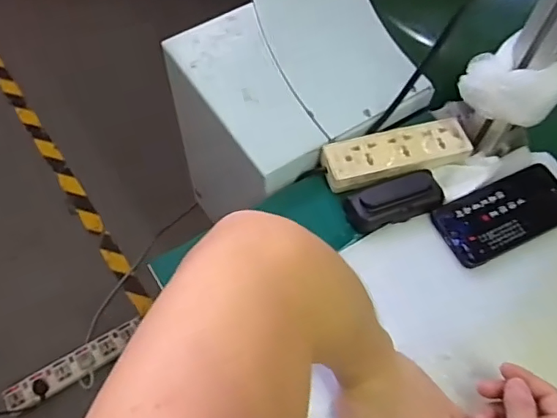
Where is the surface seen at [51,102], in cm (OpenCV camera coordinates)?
(-107.5, -50.1, 246.5)

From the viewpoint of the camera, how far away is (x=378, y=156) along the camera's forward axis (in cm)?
60.3

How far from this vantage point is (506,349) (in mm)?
543

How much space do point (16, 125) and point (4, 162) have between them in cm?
12.9

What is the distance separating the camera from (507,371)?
1.528 feet

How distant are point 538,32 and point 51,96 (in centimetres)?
240.6

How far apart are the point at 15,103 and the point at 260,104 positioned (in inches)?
54.21

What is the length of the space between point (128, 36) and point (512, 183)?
6.520 ft

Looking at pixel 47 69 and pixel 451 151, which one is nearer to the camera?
pixel 451 151

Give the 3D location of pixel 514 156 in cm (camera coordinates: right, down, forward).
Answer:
(28.1, -6.2, 63.6)

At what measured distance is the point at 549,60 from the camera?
51.1cm

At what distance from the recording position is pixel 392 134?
62.5 cm

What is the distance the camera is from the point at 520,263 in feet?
1.797

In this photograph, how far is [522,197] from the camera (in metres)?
0.593

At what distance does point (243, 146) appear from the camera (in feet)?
2.003

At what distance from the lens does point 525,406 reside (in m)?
0.425

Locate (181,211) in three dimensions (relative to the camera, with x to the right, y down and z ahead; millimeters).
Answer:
(-307, 8, 1652)

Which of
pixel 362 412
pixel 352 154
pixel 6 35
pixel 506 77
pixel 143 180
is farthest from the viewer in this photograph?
pixel 6 35

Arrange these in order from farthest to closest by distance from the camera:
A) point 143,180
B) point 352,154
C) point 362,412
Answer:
1. point 143,180
2. point 352,154
3. point 362,412

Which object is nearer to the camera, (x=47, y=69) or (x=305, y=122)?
(x=305, y=122)

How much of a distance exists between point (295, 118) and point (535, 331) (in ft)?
1.145

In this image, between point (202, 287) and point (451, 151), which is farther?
point (451, 151)

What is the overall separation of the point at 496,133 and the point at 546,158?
0.204ft
